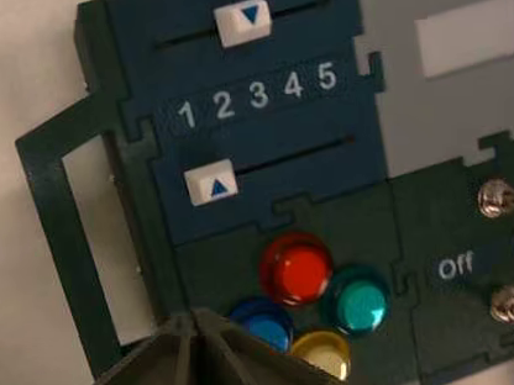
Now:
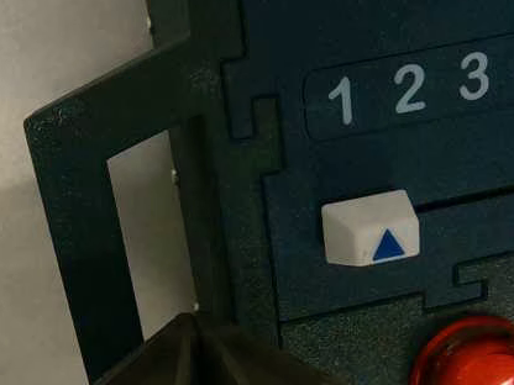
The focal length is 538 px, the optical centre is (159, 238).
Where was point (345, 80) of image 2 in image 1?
[186, 103]
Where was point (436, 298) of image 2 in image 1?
[265, 224]
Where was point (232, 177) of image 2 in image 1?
[132, 161]
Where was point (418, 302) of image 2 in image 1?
[255, 227]
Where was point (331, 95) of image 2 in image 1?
[180, 112]
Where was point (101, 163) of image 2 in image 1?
[59, 161]
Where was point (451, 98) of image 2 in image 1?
[248, 107]
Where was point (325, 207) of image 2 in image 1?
[185, 173]
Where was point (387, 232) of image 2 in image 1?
[216, 179]
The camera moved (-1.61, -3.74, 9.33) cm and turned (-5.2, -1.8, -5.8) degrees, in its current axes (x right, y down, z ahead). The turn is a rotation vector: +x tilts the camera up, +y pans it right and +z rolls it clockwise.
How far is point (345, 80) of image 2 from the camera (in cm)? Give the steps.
Same point in image 1: (186, 103)
Lens distortion: small
Without the rotation = (186, 103) rotated by (5.2, 1.8, 5.8) degrees = (220, 54)
Parallax in x = 220 - 345 = -125 px
Pixels from centre = 220 - 159 = 61 px
Depth = (focal length * move right - pixels from centre * move ahead) / parallax = (538 * (-1.61) - 61 * 9.33) / (-125) = (-866.18 - 569.13) / (-125) = -1435.31 / (-125) = 11.5 cm
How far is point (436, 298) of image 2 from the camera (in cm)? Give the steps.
Same point in image 1: (265, 224)
Lens distortion: small
Without the rotation = (265, 224) rotated by (5.2, 1.8, 5.8) degrees = (287, 187)
Parallax in x = 287 - 436 = -149 px
Pixels from centre = 287 - 159 = 128 px
Depth = (focal length * move right - pixels from centre * move ahead) / parallax = (538 * (-1.61) - 128 * 9.33) / (-149) = (-866.18 - 1194.24) / (-149) = -2060.42 / (-149) = 13.8 cm
